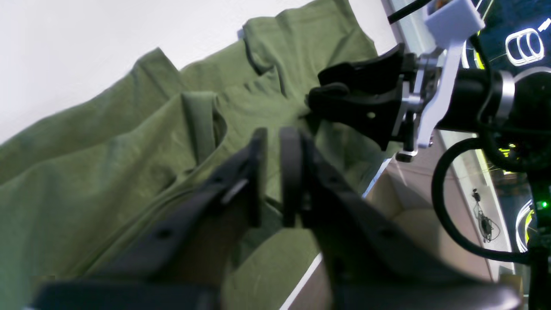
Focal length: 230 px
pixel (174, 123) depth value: 16.8 cm
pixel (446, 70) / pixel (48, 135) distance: 26.6 cm
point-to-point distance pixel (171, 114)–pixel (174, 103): 0.9 cm
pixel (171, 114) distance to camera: 16.5 cm
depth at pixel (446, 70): 17.8 cm
